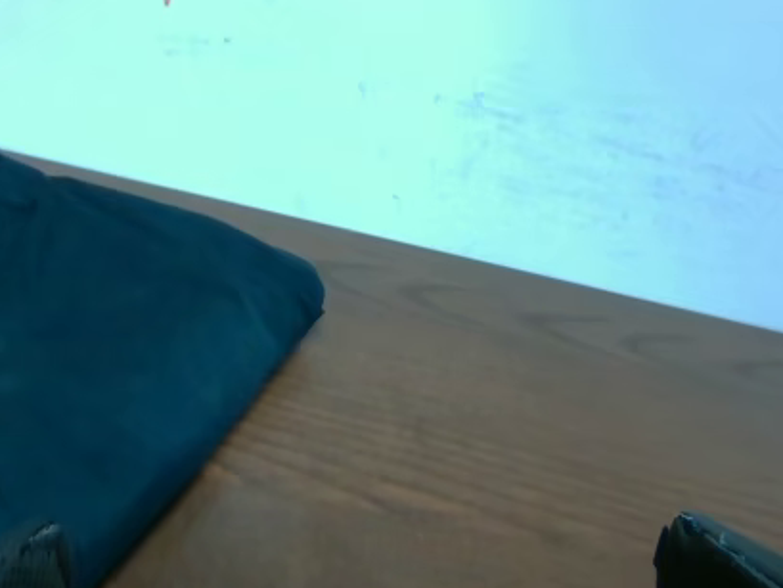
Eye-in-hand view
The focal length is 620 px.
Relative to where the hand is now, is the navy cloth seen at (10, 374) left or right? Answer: left
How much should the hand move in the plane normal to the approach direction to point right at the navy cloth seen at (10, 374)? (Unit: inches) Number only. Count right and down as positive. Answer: -6.7, 3.1
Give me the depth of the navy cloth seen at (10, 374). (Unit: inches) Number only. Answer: 11.7
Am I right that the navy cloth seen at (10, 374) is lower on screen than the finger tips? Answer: no
